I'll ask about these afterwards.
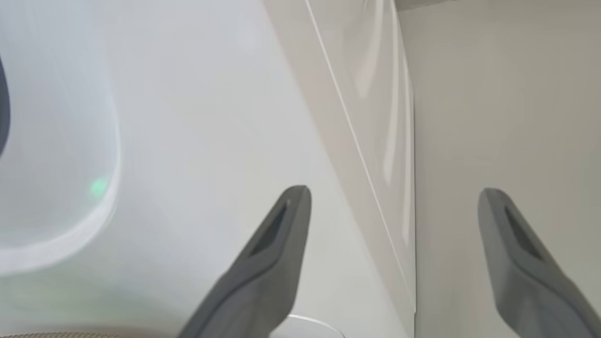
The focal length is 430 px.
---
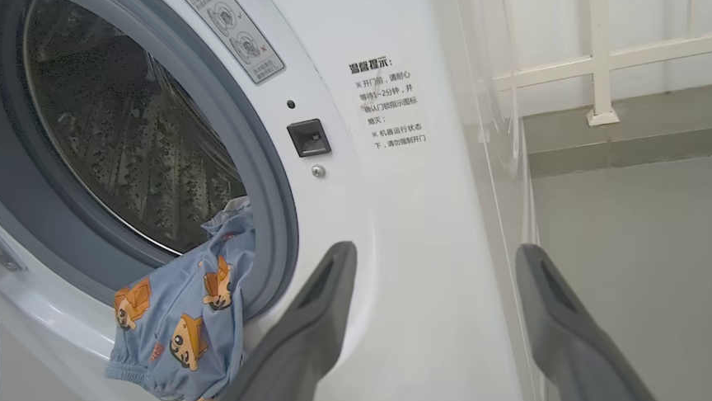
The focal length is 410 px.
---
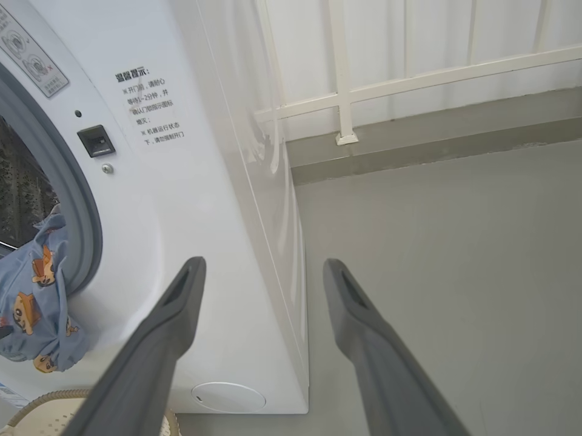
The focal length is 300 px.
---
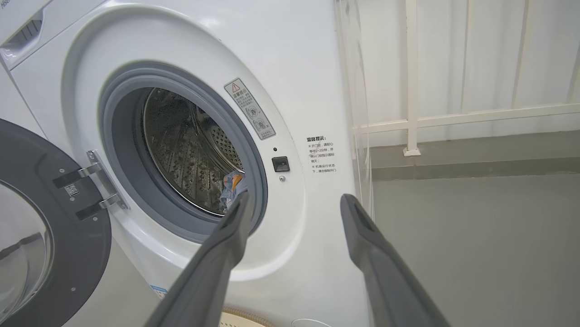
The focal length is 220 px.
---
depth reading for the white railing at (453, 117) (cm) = 84.8
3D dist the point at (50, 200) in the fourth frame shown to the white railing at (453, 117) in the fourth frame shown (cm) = 118.4
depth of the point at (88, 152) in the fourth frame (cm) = 40.7
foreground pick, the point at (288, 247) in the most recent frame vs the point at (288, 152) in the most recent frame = point at (288, 152) in the most recent frame
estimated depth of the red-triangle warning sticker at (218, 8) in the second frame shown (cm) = 21.8
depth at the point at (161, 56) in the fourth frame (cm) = 27.5
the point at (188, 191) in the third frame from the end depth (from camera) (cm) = 63.7
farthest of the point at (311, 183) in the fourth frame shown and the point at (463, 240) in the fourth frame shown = point at (463, 240) in the fourth frame shown
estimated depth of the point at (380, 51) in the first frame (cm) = 37.6
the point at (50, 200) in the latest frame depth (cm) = 36.5
